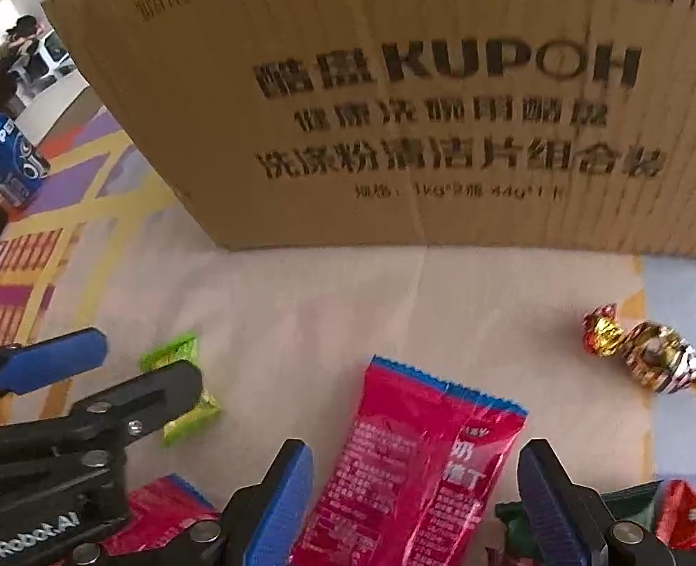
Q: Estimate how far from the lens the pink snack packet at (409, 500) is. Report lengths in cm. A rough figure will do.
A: 11 centimetres
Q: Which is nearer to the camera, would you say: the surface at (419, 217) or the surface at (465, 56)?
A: the surface at (465, 56)
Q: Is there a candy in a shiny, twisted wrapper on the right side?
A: Yes, there is.
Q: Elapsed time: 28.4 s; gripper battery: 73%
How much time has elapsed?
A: The elapsed time is 28.4 s.
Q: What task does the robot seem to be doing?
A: Picking up wrapped snacks or candies
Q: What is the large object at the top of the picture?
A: It is a brown cardboard box with dark printing on it.
